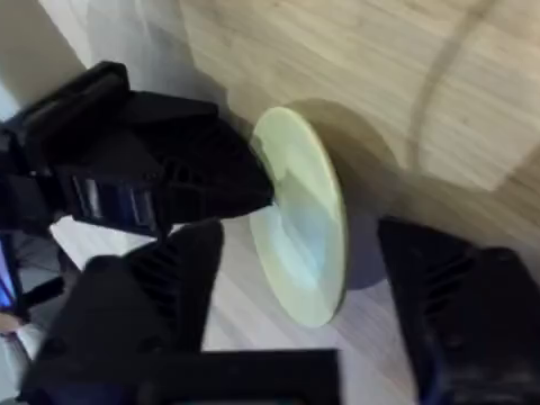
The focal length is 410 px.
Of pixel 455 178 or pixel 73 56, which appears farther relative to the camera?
pixel 73 56

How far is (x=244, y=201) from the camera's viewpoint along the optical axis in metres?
0.22

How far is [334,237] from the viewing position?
0.17 m

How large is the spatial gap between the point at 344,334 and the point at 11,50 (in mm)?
236

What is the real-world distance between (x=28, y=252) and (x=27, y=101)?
2687 mm

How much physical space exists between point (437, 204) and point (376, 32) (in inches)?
3.14

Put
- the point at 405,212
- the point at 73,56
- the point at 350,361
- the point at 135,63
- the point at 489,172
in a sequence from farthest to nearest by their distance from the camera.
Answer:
the point at 135,63, the point at 350,361, the point at 73,56, the point at 405,212, the point at 489,172

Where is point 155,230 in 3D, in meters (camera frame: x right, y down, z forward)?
(-0.057, 0.014, 0.212)

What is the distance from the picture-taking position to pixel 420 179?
0.18 meters

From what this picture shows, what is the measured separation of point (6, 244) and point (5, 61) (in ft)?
5.06

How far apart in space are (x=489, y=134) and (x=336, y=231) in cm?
7.1

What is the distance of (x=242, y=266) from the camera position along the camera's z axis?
31.2 cm

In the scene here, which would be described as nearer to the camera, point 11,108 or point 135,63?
point 11,108

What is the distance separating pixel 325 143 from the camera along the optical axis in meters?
0.21

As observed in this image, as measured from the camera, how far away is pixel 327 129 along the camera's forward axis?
0.684 ft

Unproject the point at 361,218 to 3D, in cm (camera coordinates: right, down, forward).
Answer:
(4.8, 0.9, 21.3)

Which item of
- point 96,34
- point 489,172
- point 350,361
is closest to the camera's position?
point 489,172

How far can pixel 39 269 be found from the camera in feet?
8.21

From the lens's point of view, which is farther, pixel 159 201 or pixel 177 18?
pixel 177 18

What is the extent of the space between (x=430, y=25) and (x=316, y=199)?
0.285ft

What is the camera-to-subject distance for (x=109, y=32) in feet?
1.07

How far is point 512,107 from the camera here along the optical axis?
0.474 ft

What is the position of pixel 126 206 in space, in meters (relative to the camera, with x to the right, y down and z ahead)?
(-0.071, 0.002, 0.209)
